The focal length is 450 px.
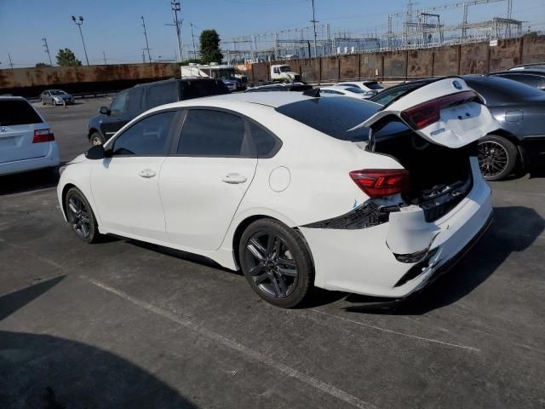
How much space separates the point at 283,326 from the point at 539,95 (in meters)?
5.54

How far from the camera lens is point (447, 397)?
242cm

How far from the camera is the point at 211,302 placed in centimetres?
365

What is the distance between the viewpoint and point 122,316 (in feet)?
11.6

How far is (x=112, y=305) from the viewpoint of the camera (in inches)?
147

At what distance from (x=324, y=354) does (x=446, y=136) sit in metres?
1.64

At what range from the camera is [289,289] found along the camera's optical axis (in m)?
3.37

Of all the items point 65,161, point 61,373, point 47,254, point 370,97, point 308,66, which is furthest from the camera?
point 308,66

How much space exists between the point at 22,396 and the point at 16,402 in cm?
5

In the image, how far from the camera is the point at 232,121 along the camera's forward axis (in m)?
3.67

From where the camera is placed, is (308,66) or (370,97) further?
(308,66)

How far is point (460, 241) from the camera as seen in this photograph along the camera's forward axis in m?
3.22

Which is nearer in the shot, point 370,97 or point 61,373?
point 61,373

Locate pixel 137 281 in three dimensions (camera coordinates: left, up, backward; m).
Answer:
(1.25, -0.72, -4.16)

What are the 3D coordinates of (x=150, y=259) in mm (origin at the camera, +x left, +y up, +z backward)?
(1276, -573, -4676)

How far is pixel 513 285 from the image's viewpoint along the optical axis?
11.7 feet

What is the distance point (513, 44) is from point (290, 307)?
34.2m

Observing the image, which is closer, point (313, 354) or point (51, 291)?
point (313, 354)

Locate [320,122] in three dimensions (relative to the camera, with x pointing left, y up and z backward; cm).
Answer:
(-36, 62, -336)

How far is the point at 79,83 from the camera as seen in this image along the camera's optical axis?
5009 cm

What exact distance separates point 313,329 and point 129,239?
2.62 m

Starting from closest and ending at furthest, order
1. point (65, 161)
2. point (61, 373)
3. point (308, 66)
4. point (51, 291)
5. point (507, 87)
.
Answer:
point (61, 373) < point (51, 291) < point (507, 87) < point (65, 161) < point (308, 66)

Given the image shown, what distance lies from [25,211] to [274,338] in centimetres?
548
